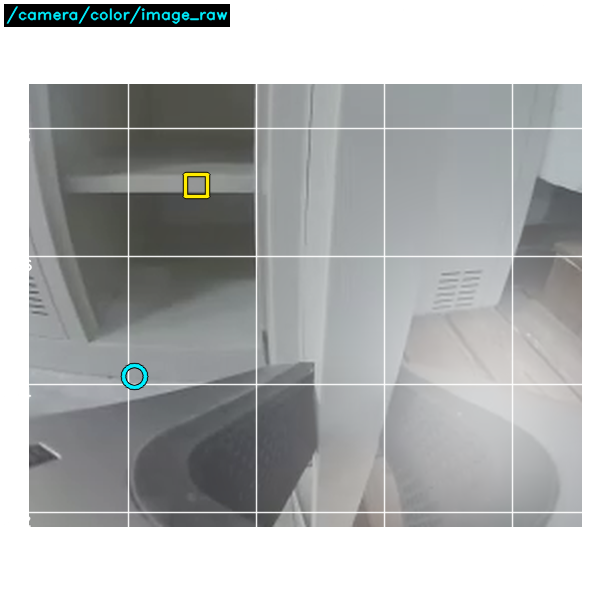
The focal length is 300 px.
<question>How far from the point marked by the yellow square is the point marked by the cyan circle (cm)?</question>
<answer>29.1 cm</answer>
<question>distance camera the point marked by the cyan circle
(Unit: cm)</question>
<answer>44.2 cm</answer>
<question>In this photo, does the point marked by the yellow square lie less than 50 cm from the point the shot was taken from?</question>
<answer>Yes</answer>
